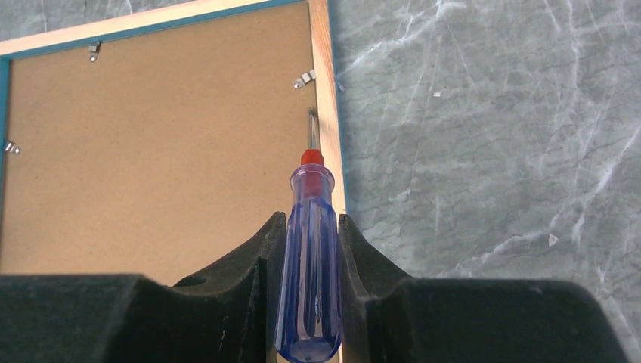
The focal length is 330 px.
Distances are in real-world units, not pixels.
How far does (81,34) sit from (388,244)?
0.347m

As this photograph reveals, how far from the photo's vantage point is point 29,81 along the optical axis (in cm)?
31.9

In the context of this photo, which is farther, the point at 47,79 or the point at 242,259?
the point at 47,79

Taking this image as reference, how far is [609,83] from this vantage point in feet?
0.778

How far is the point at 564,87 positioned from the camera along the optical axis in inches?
9.53

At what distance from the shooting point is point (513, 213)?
0.773 ft

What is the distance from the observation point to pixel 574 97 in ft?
0.787

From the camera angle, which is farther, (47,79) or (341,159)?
(47,79)

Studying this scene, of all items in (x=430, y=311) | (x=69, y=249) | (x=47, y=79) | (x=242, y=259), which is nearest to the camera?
(x=430, y=311)

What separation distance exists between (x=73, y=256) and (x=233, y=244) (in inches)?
5.87

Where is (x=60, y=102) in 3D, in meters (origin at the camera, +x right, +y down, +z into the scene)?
(-0.254, -0.074, 0.309)

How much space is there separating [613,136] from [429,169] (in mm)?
130

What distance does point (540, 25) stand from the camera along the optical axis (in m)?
0.251

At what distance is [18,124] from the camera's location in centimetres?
31.3

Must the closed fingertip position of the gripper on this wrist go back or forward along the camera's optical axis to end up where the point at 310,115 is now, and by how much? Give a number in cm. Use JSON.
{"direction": "forward", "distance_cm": 11.5}

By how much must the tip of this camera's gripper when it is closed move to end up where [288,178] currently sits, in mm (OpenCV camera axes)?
(-24, -20, 110)

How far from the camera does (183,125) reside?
0.929 ft

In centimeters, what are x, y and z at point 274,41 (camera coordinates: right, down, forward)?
(-4.5, -11.8, 28.0)

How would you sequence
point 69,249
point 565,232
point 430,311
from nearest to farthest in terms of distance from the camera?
point 430,311 → point 565,232 → point 69,249

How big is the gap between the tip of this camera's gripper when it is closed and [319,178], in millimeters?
33

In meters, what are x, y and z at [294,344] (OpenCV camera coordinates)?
(-0.010, 0.052, 0.103)

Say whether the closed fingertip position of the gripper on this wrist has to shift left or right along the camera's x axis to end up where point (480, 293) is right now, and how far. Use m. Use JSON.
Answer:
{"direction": "right", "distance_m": 0.021}

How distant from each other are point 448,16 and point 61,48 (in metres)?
0.363

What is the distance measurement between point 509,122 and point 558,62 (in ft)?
0.194

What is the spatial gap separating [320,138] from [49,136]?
261mm

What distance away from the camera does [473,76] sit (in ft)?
0.835
